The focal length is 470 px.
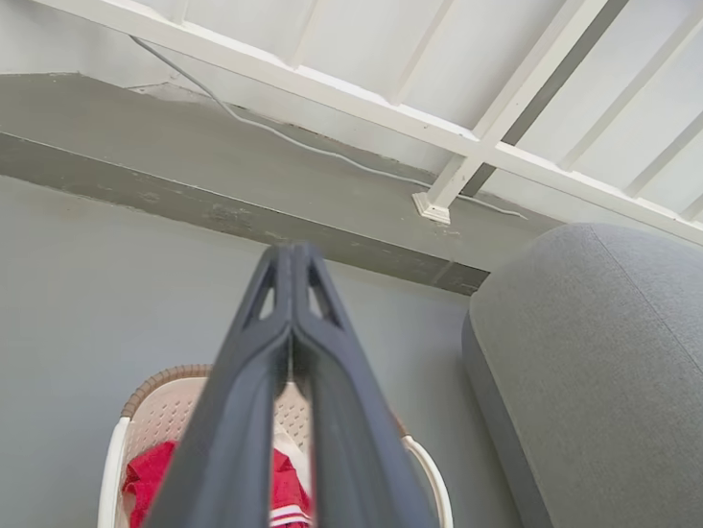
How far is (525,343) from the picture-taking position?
0.634 metres

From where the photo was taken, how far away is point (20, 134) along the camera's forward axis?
579 millimetres

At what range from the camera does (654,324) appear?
0.532 meters

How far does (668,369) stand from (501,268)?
0.257 metres

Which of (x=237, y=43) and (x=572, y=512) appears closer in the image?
(x=572, y=512)

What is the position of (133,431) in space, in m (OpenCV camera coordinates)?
(-0.186, 0.145, 0.385)

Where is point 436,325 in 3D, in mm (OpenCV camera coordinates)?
(144, 106, 855)

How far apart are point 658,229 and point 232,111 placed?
0.947 metres

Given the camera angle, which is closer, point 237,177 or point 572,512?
point 572,512

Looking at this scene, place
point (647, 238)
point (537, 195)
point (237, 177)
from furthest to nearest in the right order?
point (537, 195) → point (237, 177) → point (647, 238)

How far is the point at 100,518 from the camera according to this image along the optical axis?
0.969ft

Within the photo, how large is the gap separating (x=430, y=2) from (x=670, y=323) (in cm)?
59.3

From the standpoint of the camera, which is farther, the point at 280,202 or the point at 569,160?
the point at 569,160

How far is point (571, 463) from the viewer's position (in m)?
0.544

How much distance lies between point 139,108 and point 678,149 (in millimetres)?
1033

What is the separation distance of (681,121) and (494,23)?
44.7 centimetres

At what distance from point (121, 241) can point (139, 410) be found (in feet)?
1.121

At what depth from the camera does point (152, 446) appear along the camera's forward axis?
1.480 feet

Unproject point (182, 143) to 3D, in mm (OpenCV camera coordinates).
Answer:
(-286, -206, 754)

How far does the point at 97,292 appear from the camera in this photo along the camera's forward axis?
56.6 cm

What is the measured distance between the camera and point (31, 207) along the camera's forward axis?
59.5 centimetres

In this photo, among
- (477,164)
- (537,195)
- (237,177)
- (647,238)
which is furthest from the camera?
(537,195)

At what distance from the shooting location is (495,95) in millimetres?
940
